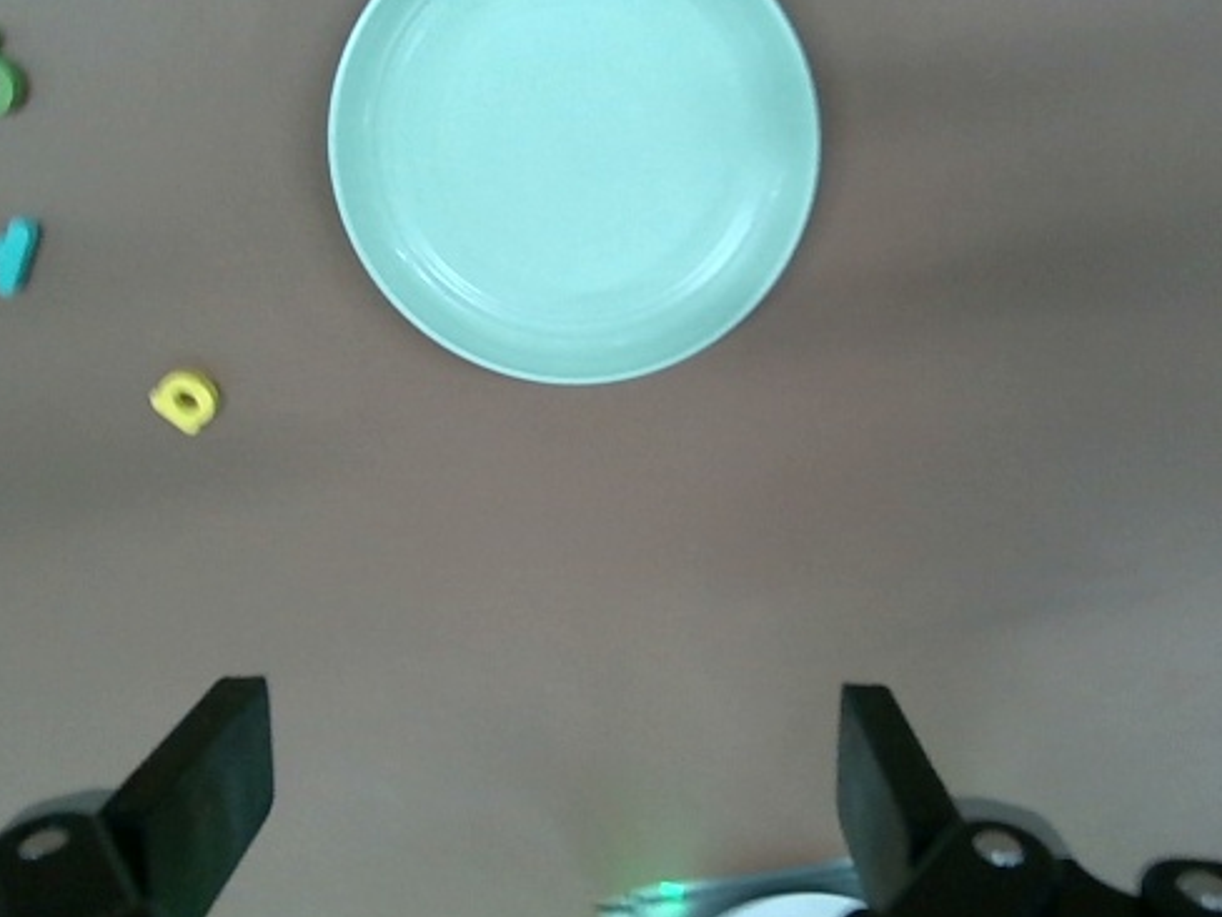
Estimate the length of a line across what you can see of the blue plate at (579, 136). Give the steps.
Actual size ≈ 19.7 cm
Edge pixels: (329, 139), (817, 139)
Size in the image = 817 − 329 = 488 px
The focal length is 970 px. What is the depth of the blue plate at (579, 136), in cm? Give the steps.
Depth = focal length × actual size / size in the image = 970 × 19.7 / 488 = 39.2 cm
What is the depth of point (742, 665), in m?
0.534
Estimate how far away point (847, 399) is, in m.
0.472
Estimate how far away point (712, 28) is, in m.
0.391
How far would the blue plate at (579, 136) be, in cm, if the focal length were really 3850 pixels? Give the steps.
Depth = focal length × actual size / size in the image = 3850 × 19.7 / 488 = 155.4 cm
